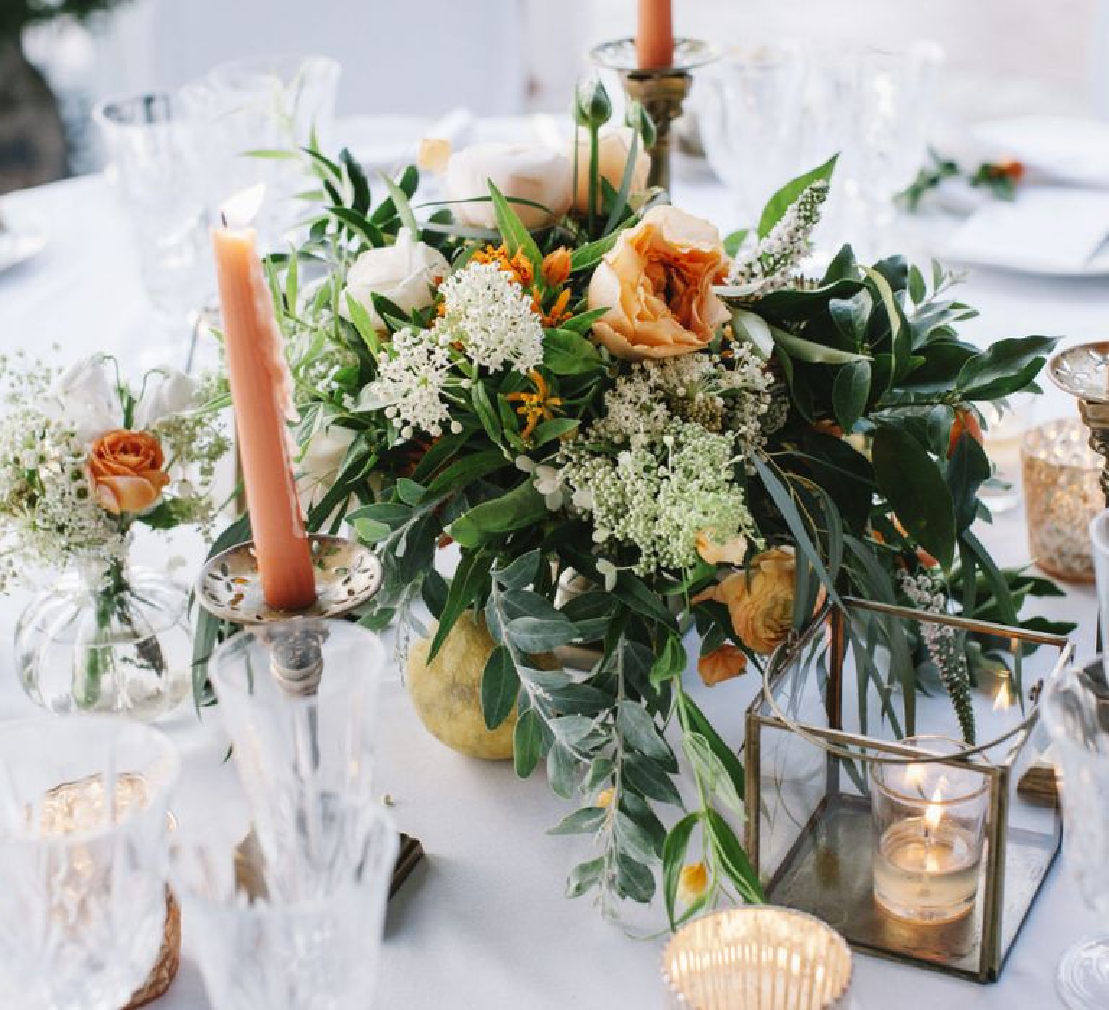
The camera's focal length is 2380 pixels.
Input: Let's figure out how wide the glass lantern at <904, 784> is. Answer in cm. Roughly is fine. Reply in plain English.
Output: The breadth of the glass lantern at <904, 784> is about 12 cm.
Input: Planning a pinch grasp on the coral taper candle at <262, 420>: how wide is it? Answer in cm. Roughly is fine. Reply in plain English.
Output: Measured across, the coral taper candle at <262, 420> comes to 2 cm.
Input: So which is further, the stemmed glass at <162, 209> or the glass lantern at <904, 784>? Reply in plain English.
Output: Of the stemmed glass at <162, 209> and the glass lantern at <904, 784>, the camera is farther from the stemmed glass.
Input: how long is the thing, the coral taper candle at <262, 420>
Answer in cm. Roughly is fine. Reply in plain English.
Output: Along its longest axis, the coral taper candle at <262, 420> measures 14 cm.
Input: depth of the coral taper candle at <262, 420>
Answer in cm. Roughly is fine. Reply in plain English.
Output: Seen from the camera, the coral taper candle at <262, 420> lies at a depth of 83 cm.
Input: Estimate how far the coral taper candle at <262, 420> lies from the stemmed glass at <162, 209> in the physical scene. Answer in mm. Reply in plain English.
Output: The distance separating the stemmed glass at <162, 209> and the coral taper candle at <262, 420> is roughly 678 mm.
